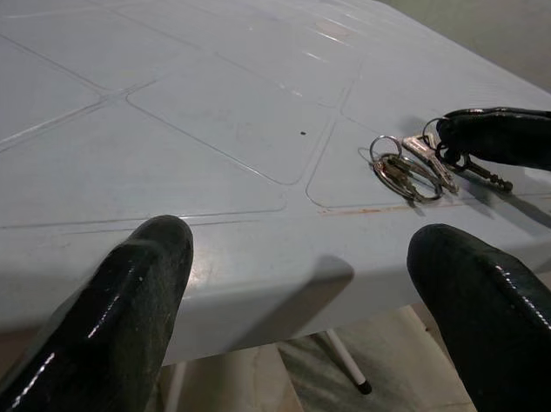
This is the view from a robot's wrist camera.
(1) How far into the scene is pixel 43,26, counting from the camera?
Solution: approximately 230 mm
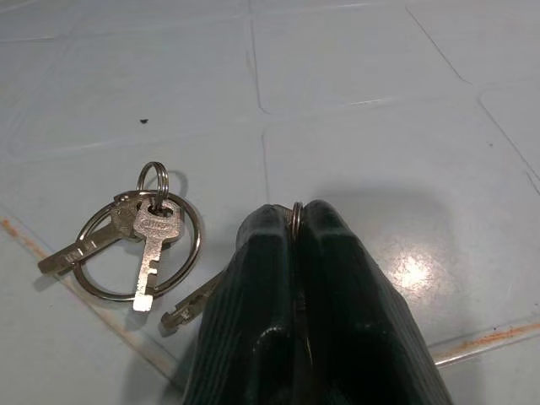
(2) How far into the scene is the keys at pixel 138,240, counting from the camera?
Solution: approximately 116 mm
